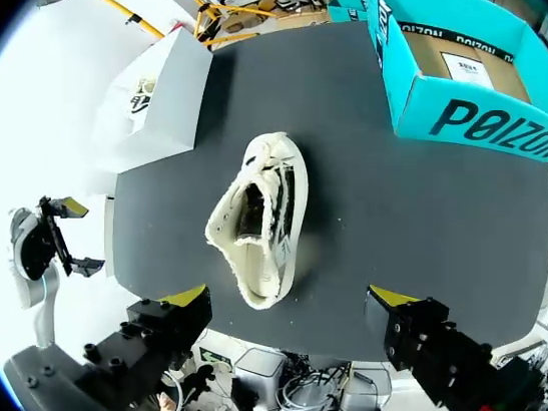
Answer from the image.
Between pixel x=421, y=75 and the tongue at x=270, y=173, the greater distance from the camera belongs to the tongue at x=270, y=173.
The range from the camera to pixel x=236, y=49 is 42 cm.
With pixel x=248, y=210 set to zero depth, pixel x=246, y=128 sits at 8 cm.
Pixel x=191, y=274 is farther from the camera than pixel x=258, y=177 by 13 cm.
Seen from the camera, pixel x=426, y=170 lies at a depth of 25 cm.
Measured in 3D, the distance from pixel x=426, y=170 to the tongue at x=270, y=173 is 23 cm.
